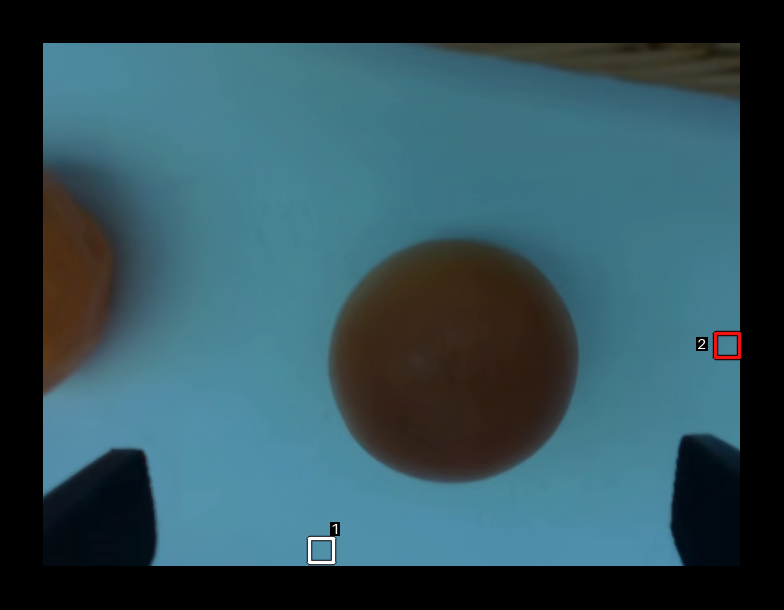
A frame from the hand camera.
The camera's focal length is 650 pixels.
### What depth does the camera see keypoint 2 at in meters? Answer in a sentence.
The depth of keypoint 2 is 0.210 meters.

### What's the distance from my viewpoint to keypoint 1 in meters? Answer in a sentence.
The range from the camera to keypoint 1 is 0.214 meters.

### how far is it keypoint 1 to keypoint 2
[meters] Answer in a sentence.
As the crow flies, keypoint 1 to keypoint 2 is 0.145 meters.

